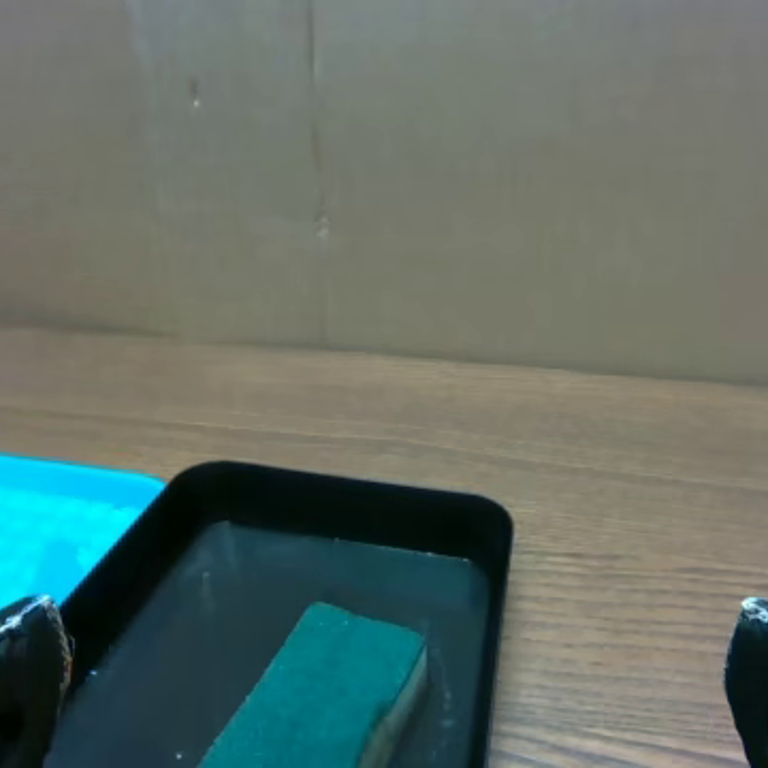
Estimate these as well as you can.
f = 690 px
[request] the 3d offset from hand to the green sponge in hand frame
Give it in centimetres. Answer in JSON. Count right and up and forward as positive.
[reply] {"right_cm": -3, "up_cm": -15, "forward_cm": 11}
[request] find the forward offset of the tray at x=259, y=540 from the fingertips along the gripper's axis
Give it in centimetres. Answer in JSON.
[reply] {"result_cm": 25}
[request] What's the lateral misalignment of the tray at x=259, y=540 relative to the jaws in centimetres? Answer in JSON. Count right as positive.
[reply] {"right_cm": -8}
